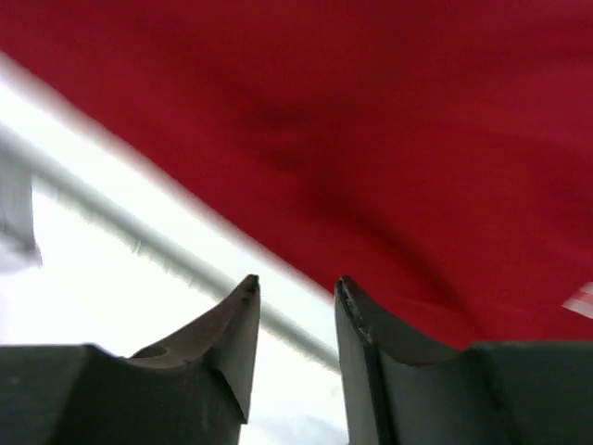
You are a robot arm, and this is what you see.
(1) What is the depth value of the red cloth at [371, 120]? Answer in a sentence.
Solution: Looking through the camera, the red cloth at [371, 120] is about 22.0 centimetres away.
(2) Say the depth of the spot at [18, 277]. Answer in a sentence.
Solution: The image puts the spot at [18, 277] at a depth of 46.5 centimetres.
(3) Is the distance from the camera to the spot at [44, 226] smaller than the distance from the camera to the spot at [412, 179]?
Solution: no
